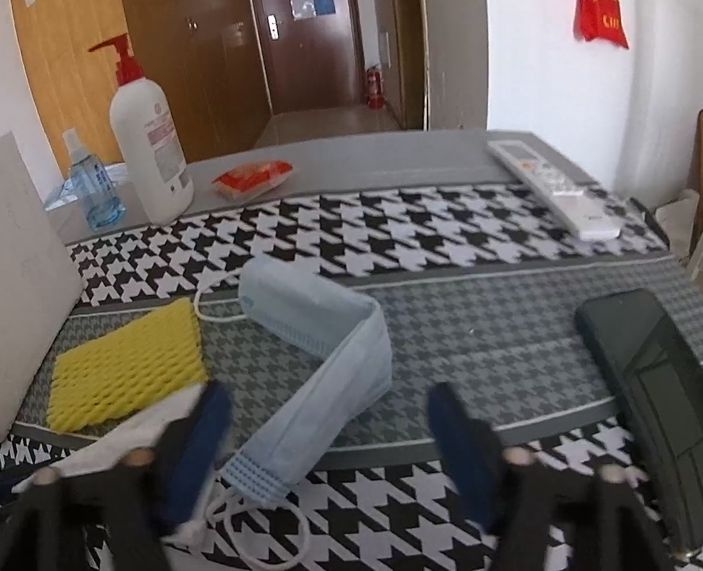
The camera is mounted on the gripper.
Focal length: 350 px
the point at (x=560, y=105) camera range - 104 centimeters
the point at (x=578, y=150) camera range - 117 centimeters
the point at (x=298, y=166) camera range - 37 centimeters
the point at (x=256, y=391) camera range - 17 centimeters
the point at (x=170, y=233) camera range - 30 centimeters
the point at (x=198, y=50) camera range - 151 centimeters
